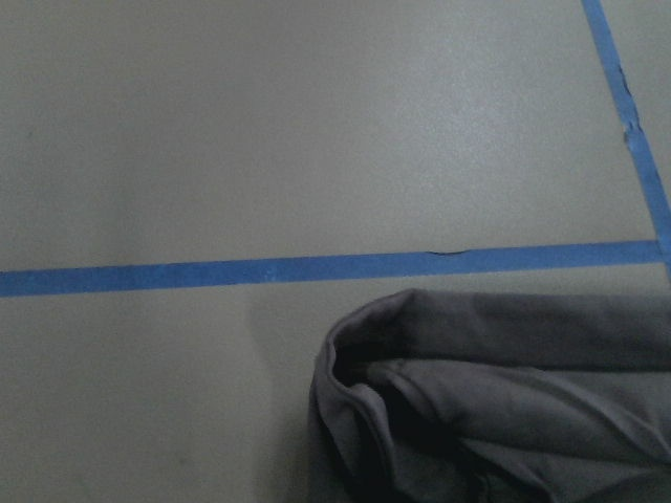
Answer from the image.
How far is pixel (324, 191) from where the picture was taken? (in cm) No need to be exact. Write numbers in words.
twenty centimetres
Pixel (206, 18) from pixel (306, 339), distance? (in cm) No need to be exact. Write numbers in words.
sixteen centimetres
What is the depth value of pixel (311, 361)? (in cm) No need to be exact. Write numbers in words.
eighteen centimetres
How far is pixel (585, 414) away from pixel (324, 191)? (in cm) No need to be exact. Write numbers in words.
thirteen centimetres
